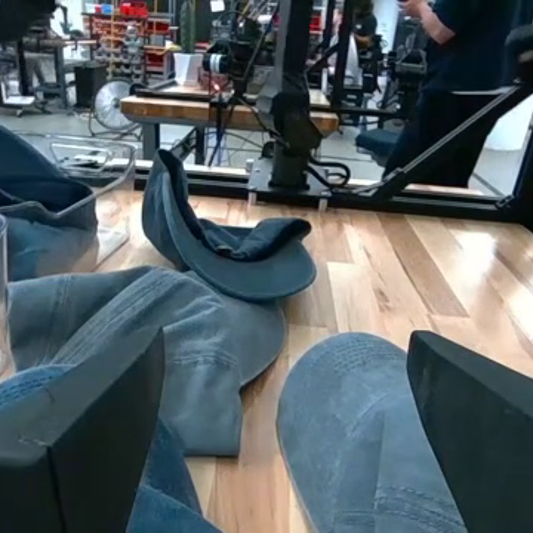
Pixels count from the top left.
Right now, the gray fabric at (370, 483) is 130 millimetres from the gripper tips.
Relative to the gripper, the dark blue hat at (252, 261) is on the left.
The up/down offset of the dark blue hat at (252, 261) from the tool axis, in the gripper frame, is 102 millimetres down.
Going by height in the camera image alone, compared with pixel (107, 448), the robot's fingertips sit higher.
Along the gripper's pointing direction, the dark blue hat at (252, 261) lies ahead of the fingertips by 365 millimetres.
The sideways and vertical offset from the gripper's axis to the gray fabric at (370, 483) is 41 millimetres right and 103 millimetres down.
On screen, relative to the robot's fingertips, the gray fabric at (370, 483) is lower.
